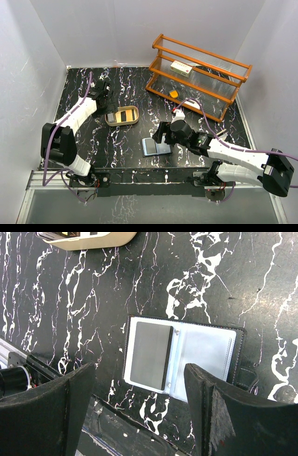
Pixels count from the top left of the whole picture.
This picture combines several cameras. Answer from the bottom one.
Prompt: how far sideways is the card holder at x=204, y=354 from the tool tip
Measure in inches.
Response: 2.9 inches right.

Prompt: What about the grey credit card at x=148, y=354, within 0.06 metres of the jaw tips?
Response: No.

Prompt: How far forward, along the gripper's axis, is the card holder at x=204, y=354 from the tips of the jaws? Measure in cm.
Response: 4.6 centimetres.

